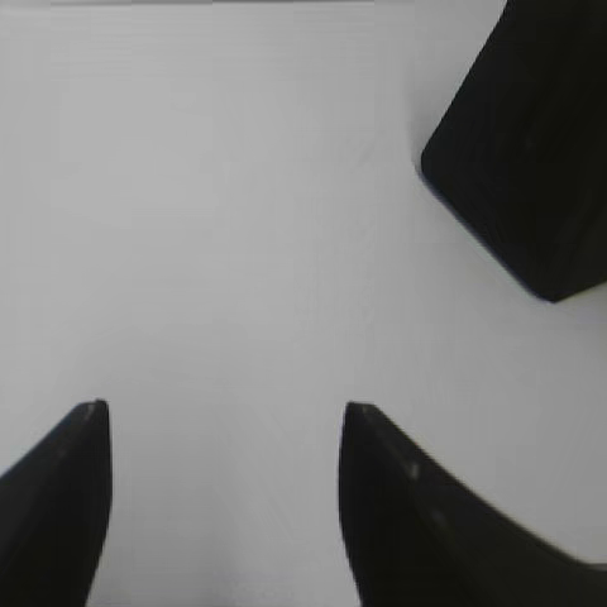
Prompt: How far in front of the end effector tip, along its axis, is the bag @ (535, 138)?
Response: Still 30.8 cm.

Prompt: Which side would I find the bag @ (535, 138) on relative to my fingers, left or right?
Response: Right!

